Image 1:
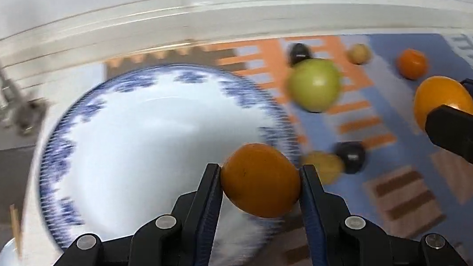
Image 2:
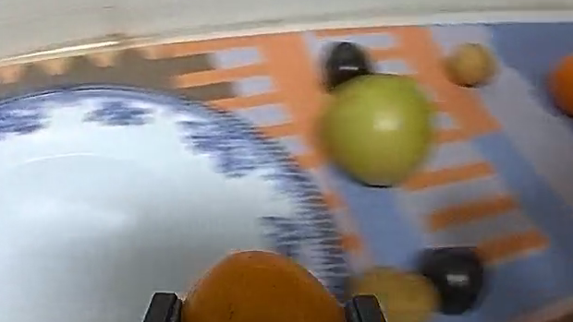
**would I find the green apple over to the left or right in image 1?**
Right.

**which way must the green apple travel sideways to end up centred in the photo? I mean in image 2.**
Left.

